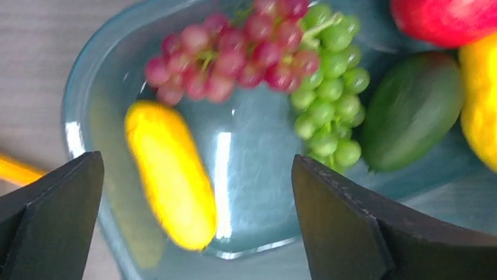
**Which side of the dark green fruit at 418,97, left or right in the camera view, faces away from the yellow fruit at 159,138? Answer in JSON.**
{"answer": "right"}

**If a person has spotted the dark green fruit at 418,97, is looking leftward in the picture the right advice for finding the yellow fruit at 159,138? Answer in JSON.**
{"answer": "yes"}

